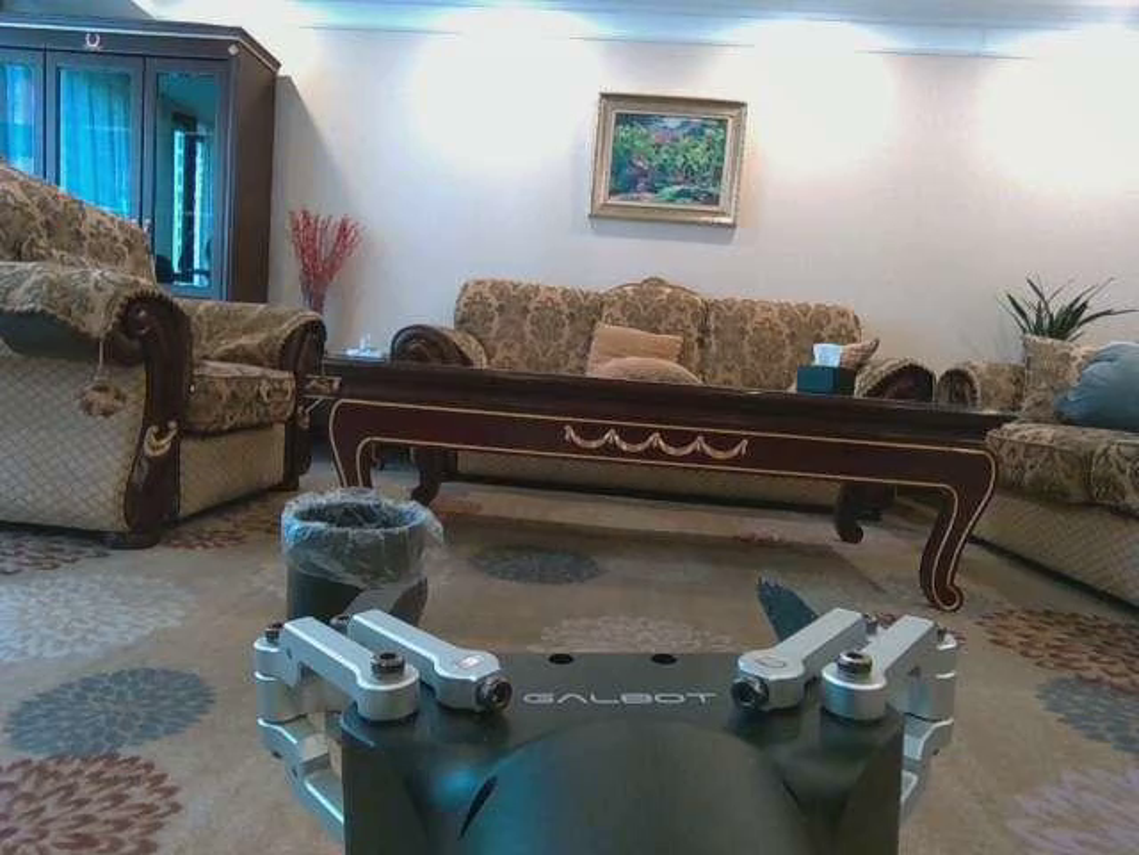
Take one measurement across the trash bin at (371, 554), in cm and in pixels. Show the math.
Real size ≈ 22.3 cm
Edge pixels: (283, 553), (427, 556)
Size in pixels = √((427 - 283)² + (556 - 553)²) = 144 px
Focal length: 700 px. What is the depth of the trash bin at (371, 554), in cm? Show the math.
Distance = focal length × real size / size in pixels = 700 × 22.3 / 144 = 108.4 cm
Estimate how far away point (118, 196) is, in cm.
365.6
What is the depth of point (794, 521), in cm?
276.6
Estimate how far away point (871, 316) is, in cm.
375.5
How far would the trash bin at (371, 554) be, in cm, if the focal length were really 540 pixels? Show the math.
Distance = focal length × real size / size in pixels = 540 × 22.3 / 144 = 83.6 cm
